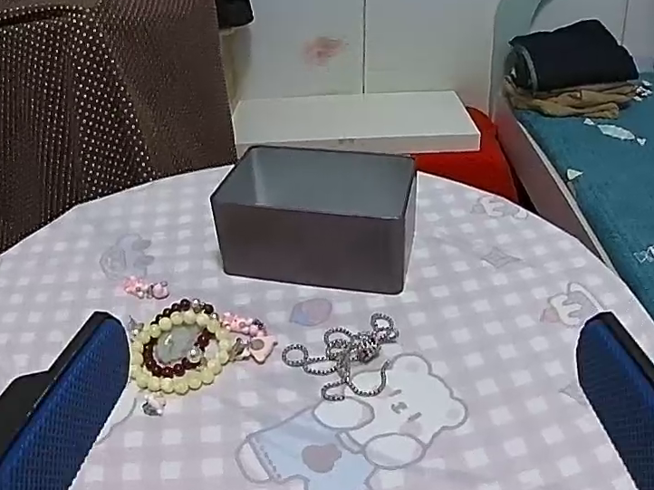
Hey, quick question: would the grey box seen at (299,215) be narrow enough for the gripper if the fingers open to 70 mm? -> no
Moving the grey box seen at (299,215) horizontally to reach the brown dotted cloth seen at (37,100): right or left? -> left
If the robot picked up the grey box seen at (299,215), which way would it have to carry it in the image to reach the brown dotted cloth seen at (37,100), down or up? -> up
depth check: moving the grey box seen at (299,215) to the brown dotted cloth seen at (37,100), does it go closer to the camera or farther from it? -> farther
